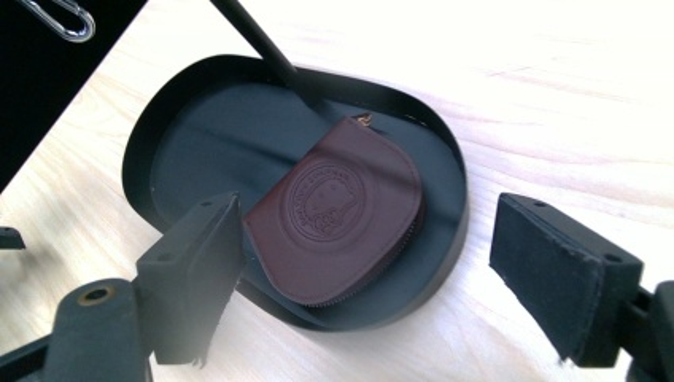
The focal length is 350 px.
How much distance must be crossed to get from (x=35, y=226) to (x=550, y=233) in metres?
0.468

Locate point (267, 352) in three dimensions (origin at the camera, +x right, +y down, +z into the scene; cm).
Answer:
(-4.2, 9.9, 21.1)

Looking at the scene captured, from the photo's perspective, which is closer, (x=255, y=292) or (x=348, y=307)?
(x=348, y=307)

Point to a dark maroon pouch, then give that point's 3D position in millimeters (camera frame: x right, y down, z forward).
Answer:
(337,228), at (1, 21, 191)

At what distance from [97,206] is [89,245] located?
41 millimetres

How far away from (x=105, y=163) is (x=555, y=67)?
1.327 feet

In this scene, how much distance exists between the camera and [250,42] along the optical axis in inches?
8.15

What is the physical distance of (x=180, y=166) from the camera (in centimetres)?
30.7

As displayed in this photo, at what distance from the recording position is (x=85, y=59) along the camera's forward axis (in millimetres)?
502

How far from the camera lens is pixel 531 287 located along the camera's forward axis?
84mm

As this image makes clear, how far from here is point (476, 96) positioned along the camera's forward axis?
8.67 inches

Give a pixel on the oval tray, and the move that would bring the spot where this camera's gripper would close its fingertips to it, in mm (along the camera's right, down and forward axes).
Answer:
(158, 126), offset (-175, -66, 209)

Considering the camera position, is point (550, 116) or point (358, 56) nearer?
point (550, 116)

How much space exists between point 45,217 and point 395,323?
38.7 cm

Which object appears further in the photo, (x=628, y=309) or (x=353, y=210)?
(x=353, y=210)

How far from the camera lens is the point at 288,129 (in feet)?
0.883

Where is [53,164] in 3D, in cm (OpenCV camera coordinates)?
(-33.1, -3.0, 40.0)

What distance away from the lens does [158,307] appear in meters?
0.067

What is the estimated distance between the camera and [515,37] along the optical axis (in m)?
0.224
